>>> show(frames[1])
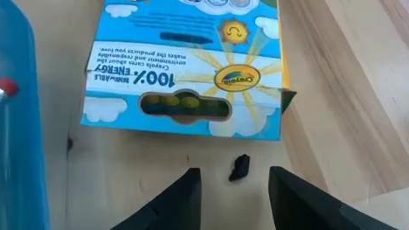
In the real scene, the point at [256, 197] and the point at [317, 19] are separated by 10.5 cm, point to point.
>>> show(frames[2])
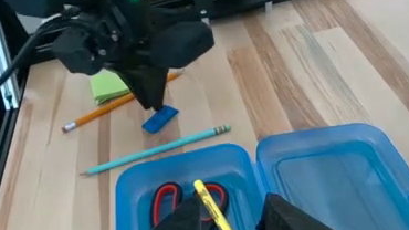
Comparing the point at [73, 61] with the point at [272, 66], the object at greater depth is the point at [272, 66].
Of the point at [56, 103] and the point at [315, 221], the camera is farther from the point at [56, 103].
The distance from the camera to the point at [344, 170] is 37.0 cm.
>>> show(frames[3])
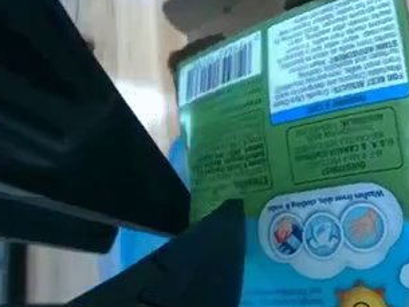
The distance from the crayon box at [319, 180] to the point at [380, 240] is 1.7 cm.
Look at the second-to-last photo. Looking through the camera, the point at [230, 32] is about 59.2 cm away.
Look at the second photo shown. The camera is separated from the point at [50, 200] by 40.5 cm.
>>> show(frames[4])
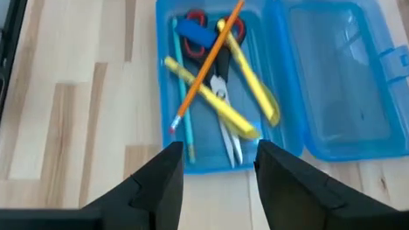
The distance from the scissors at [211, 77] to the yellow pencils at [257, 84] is 5.2 cm.
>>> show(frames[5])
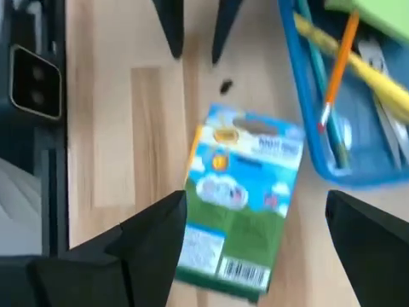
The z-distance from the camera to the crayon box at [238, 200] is 17.9 cm.
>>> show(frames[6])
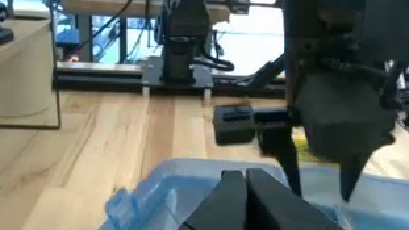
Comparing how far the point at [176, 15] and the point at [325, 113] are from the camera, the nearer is the point at [325, 113].
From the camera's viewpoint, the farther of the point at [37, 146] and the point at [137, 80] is the point at [137, 80].
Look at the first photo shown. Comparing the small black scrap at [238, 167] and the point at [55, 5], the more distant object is the point at [55, 5].
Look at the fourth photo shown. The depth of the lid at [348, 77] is 34.9 cm.
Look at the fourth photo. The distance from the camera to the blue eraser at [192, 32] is 33.4 cm.
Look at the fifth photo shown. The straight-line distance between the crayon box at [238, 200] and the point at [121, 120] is 11.6 cm.
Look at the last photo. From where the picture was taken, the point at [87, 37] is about 197.8 cm away.
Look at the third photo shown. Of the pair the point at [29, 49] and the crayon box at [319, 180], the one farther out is the crayon box at [319, 180].
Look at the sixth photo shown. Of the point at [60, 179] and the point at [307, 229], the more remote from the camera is the point at [60, 179].
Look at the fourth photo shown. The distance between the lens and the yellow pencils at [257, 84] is 32.3 cm.
